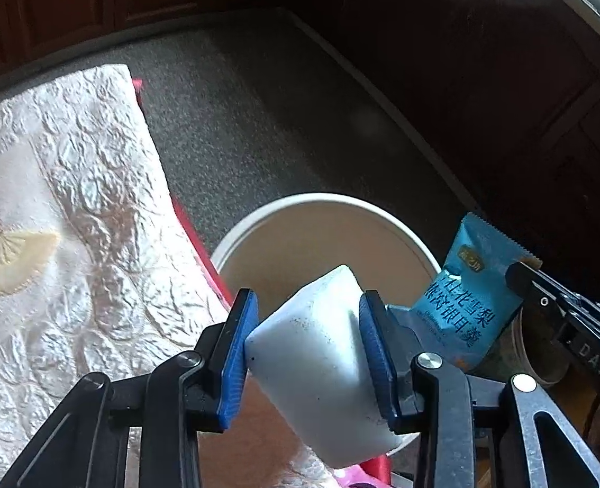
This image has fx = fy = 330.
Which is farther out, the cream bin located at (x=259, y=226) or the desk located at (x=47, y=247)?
The cream bin.
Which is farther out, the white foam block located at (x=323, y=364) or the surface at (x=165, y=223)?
The surface at (x=165, y=223).
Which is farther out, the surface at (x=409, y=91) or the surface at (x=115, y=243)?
The surface at (x=409, y=91).
